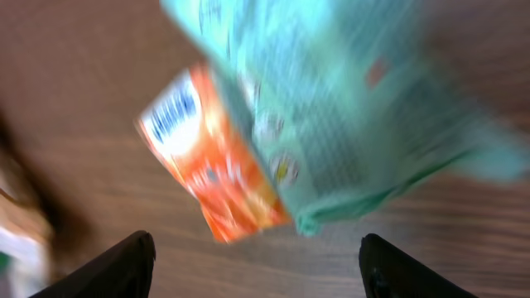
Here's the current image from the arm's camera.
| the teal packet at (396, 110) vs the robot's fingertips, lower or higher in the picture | higher |
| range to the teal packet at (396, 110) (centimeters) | 10.4 |
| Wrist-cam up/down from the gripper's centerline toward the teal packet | up |
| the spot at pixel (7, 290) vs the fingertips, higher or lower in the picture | lower |
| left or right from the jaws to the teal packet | right |
